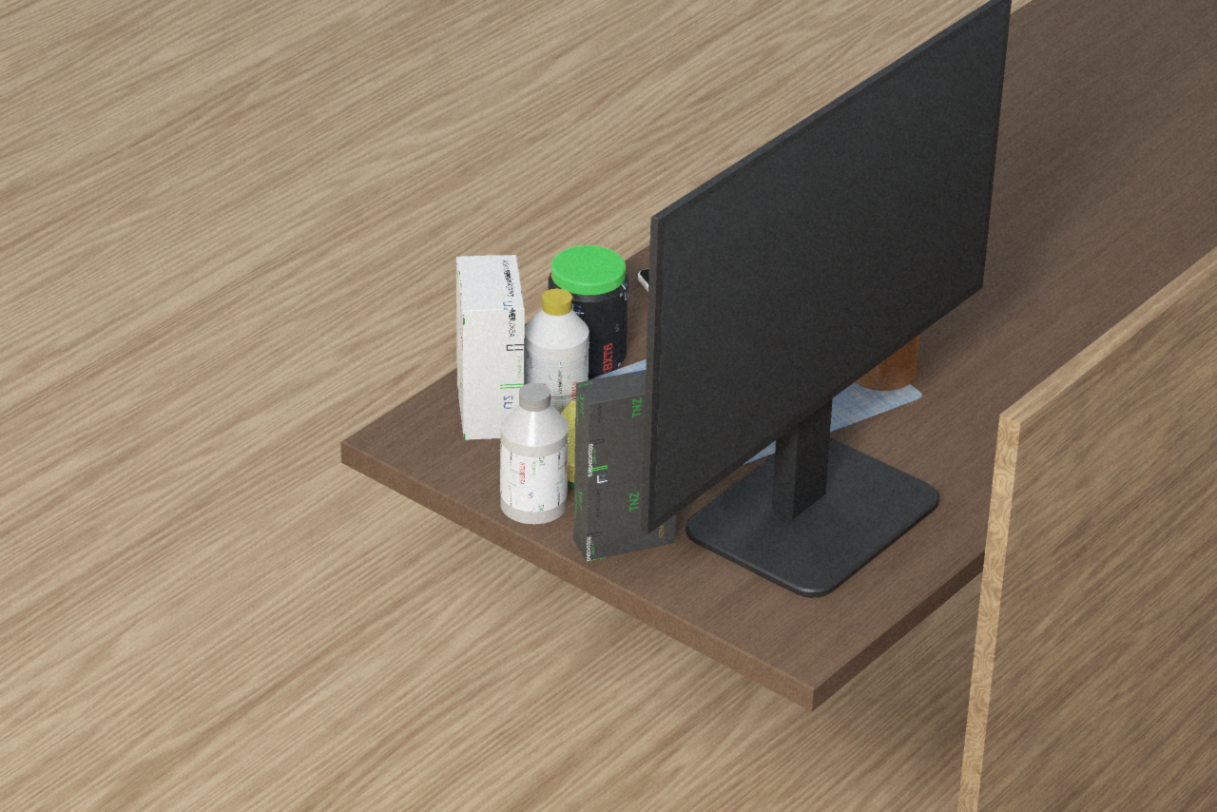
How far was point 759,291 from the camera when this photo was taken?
2952mm

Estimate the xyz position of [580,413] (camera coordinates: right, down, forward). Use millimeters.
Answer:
(-26, 7, 3078)

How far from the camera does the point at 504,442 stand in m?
3.163

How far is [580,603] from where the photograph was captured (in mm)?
4267

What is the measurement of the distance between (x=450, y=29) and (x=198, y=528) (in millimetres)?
1418

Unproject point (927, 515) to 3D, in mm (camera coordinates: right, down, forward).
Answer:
(311, 107, 3217)

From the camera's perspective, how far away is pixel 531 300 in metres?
4.849

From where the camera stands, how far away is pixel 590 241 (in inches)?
196.36

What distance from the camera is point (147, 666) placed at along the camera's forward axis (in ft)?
13.604

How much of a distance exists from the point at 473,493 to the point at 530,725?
886 mm

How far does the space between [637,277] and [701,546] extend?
0.483 meters

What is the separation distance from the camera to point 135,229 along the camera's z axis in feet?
16.366

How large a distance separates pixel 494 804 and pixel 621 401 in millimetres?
1023

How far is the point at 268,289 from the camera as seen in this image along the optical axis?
15.946 feet

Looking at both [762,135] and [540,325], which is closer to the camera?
[540,325]

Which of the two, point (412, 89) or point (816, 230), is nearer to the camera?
point (816, 230)

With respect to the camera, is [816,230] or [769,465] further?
[769,465]
